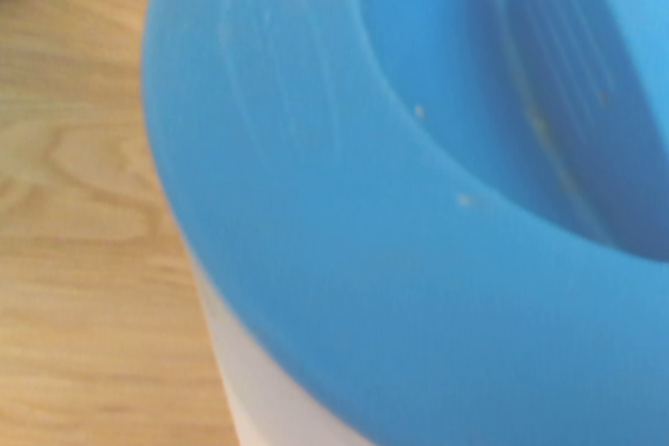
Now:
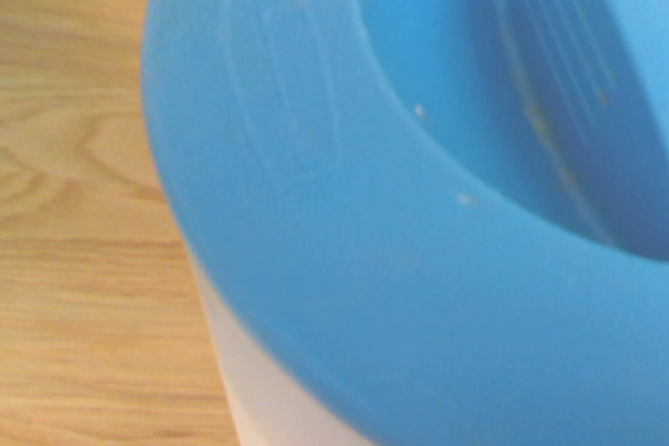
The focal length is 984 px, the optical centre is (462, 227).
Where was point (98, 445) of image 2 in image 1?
[48, 418]
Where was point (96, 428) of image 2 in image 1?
[48, 404]
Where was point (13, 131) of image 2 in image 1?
out of view
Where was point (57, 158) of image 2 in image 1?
[24, 165]
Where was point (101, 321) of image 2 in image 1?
[56, 310]
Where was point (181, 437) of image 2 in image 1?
[121, 412]
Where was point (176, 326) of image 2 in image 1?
[122, 315]
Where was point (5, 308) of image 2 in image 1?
out of view
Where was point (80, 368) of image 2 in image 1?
[36, 351]
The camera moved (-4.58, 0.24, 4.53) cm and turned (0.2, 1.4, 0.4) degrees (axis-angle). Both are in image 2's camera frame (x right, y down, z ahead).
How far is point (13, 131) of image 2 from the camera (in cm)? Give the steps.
Match in image 1: out of view, so can't triangulate
Depth ≈ 40.5 cm
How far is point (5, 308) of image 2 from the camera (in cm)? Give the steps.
Match in image 1: out of view, so can't triangulate
Depth ≈ 36.2 cm
